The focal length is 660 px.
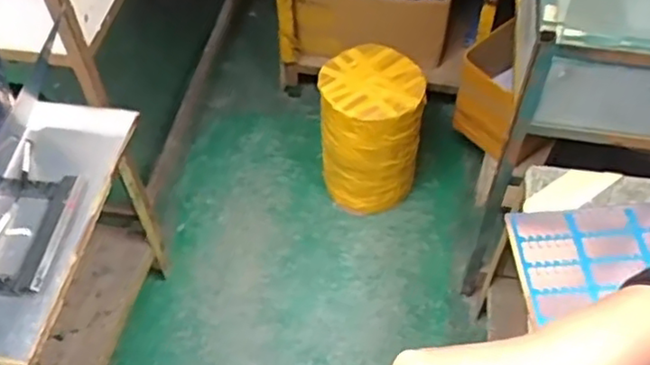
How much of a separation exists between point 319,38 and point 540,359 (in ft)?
4.75

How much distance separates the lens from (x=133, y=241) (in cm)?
135.8

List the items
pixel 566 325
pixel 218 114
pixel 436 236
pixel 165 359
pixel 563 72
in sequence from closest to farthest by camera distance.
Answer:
pixel 566 325 → pixel 563 72 → pixel 165 359 → pixel 436 236 → pixel 218 114

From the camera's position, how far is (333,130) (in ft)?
4.59

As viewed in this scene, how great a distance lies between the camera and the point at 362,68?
1.41 metres

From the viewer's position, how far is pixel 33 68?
3.380ft

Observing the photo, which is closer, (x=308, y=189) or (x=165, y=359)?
(x=165, y=359)

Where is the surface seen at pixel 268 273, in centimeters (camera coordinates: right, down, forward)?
(-12.3, 20.0, 144.8)

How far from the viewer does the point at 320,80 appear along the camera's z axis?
136.5 cm

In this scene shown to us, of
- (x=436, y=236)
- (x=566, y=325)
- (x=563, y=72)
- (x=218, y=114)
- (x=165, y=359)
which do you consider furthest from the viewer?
(x=218, y=114)

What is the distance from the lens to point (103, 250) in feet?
4.49

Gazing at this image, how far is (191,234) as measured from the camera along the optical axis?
150.9 centimetres

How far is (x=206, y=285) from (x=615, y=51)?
933mm

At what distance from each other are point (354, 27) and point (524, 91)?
0.77 meters

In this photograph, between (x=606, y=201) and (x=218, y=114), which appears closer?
(x=606, y=201)

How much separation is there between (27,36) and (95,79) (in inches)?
5.12

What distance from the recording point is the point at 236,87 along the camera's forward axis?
69.76 inches

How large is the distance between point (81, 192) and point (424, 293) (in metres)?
0.76

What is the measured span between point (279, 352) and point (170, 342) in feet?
0.80

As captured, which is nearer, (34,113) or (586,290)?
(586,290)

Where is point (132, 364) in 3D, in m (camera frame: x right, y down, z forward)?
(-0.385, 0.364, 1.321)

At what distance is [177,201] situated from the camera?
1617 mm

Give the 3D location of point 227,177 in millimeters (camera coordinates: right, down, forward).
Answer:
(-231, -11, 1582)
